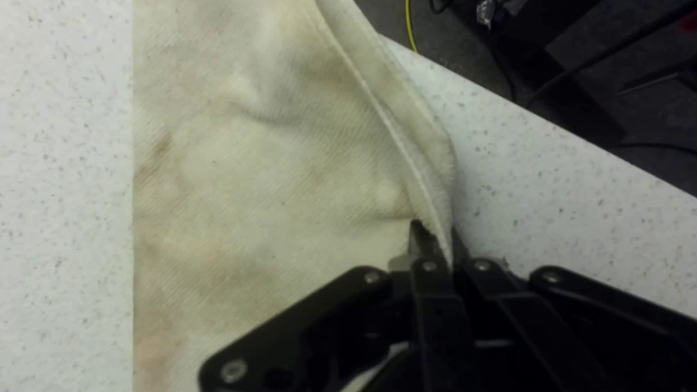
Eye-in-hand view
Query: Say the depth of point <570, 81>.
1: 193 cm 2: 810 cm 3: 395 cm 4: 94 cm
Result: 4
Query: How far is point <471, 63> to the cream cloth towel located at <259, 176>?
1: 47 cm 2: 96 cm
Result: 2
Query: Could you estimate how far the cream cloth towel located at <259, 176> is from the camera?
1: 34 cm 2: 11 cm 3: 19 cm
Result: 3
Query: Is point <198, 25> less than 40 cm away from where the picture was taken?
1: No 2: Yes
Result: 2
